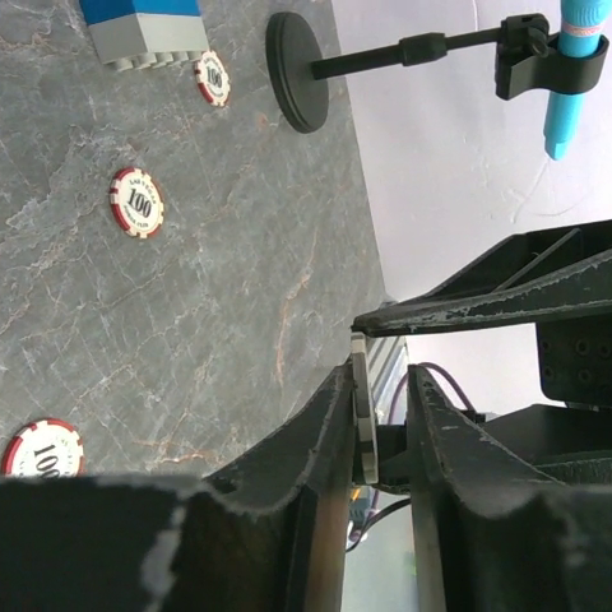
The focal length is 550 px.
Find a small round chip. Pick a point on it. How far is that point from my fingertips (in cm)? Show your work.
Where the fingertips would meet: pixel (380, 376), depth: about 14.9 cm
Small round chip: pixel (46, 455), depth: about 24.7 cm
Forward = object depth - fingertip depth = 24.7 - 14.9 = 9.8 cm
Right of the fingertips: about -15.2 cm
Down from the fingertips: about 4.8 cm
Straight-line distance = sqrt(forward^2 + right^2 + down^2) = sqrt(9.8^2 + (-15.2)^2 + 4.8^2) = 18.7 cm
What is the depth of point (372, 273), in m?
0.74
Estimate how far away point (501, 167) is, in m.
0.72
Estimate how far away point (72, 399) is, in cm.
26.7
